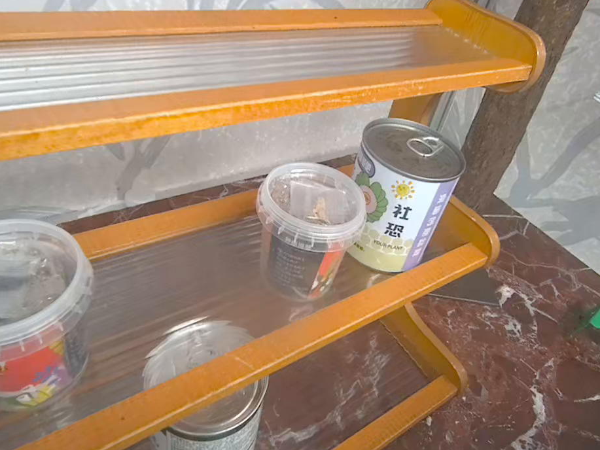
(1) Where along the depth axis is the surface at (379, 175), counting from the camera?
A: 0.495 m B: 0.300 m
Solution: B
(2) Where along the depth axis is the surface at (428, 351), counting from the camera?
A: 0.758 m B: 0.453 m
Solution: B
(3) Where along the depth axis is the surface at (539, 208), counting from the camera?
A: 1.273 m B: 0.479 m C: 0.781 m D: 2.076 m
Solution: C
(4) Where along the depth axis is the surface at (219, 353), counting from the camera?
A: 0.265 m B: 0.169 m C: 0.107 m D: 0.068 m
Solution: A
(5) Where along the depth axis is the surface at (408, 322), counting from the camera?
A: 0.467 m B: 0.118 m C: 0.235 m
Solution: A
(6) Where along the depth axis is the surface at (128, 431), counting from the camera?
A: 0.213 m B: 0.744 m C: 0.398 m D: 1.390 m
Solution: A
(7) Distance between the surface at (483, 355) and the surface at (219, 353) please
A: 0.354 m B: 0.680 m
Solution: A
